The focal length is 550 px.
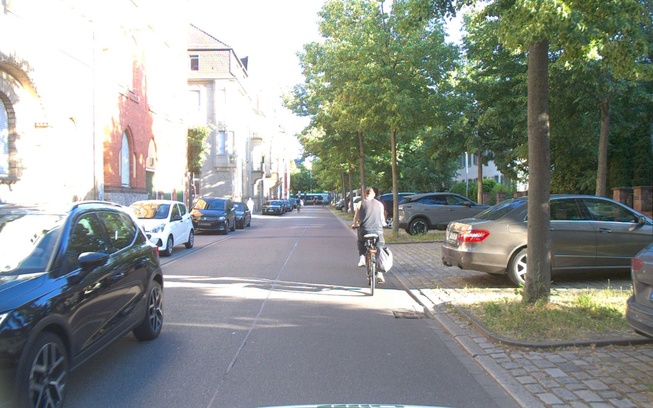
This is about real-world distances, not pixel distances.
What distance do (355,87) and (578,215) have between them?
30.1ft

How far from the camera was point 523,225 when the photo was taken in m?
9.08

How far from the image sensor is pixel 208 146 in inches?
1623

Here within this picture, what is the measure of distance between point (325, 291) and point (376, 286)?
2.77 feet

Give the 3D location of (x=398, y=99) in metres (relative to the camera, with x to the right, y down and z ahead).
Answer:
(1.99, -2.88, 16.40)

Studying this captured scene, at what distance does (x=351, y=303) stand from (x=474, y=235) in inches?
94.9

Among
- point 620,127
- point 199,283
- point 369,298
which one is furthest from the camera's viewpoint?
point 620,127

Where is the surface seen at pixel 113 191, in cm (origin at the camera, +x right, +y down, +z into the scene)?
(-804, -31, 2025)

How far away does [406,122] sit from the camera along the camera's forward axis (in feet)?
54.9

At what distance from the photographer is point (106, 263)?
4.75 m

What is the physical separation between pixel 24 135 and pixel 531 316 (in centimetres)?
1379

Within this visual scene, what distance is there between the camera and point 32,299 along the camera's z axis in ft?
12.0

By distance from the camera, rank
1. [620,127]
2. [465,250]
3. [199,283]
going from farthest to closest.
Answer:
[620,127], [199,283], [465,250]

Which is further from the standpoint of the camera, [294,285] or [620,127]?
[620,127]

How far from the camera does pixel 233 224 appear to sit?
26.6m

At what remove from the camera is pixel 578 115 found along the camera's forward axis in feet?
61.4

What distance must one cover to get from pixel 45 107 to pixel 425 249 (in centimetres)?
1111

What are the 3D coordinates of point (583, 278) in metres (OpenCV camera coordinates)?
(4.25, 1.25, 9.26)

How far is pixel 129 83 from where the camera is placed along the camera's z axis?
73.4ft

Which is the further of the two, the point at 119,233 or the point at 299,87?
the point at 299,87

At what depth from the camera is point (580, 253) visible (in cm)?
912

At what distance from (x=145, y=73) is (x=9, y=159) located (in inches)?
427

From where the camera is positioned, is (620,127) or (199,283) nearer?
(199,283)
